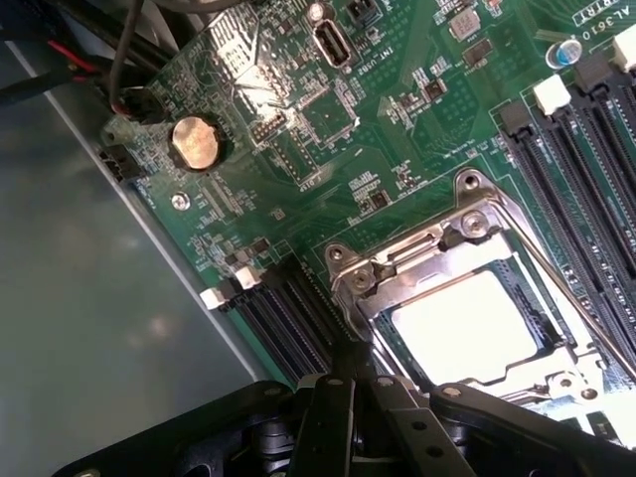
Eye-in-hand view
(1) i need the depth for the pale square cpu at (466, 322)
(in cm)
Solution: 14.2 centimetres.
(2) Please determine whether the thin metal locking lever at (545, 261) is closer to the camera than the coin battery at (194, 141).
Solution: Yes.
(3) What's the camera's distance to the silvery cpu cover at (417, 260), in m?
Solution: 0.140 metres.
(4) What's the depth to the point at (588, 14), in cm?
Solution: 10.9 centimetres.
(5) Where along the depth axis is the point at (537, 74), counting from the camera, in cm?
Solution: 11.7 centimetres.
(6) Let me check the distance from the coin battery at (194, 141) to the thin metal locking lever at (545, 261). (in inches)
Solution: 5.0 inches.
